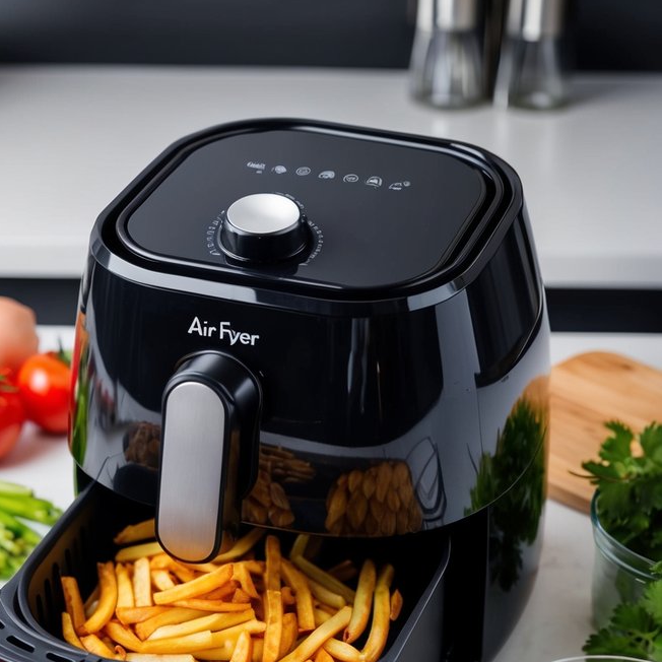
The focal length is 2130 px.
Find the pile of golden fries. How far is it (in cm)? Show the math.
Position in the image: (234, 611)
Edge pixels: (66, 602), (394, 619)
Size in pixels = √((394 - 66)² + (619 - 602)²) = 328 px
Real size ≈ 16.8 cm
Distance = focal length × real size / size in pixels = 2130 × 16.8 / 328 = 109.1 cm
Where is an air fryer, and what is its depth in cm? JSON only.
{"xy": [283, 428], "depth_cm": 105.4}
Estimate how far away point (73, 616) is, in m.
1.089
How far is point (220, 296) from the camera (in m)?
1.042
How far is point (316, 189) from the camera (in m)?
1.119
